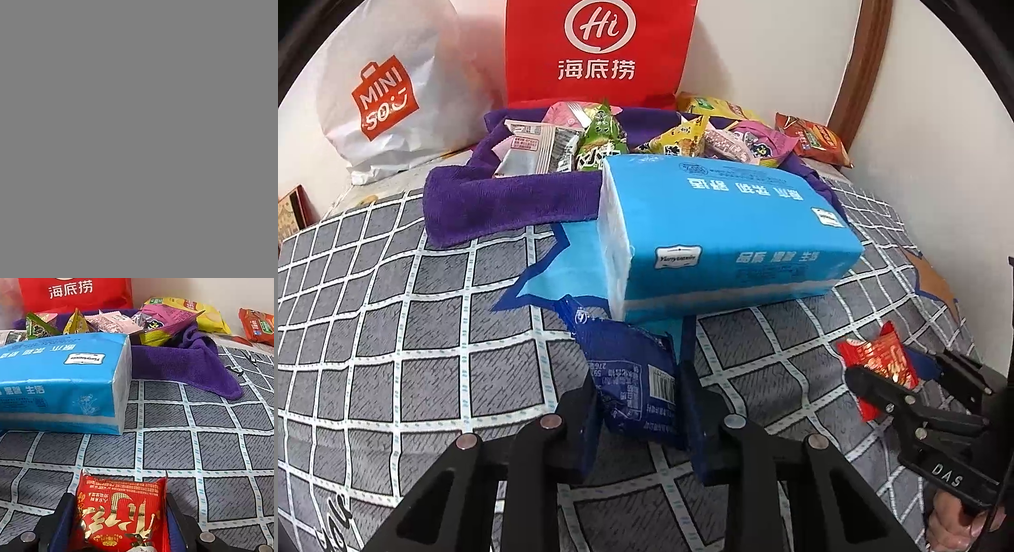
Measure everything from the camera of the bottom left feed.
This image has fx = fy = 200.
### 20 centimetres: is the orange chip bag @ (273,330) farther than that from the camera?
Yes

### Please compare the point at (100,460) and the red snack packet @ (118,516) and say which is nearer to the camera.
The red snack packet @ (118,516)

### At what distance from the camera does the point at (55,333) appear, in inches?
Around 11.0 inches

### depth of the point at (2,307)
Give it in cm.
Around 34.3 centimetres

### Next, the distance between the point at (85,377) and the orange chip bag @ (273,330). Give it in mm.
Around 461 millimetres

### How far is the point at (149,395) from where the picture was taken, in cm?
Around 20.2 centimetres

